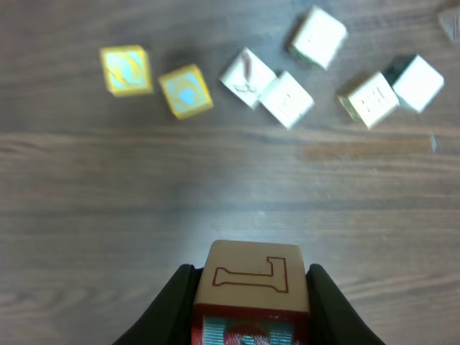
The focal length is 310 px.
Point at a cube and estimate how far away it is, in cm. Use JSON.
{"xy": [182, 84], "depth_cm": 22.5}
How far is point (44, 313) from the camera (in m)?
0.320
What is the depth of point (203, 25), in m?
0.242
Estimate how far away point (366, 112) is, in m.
0.241
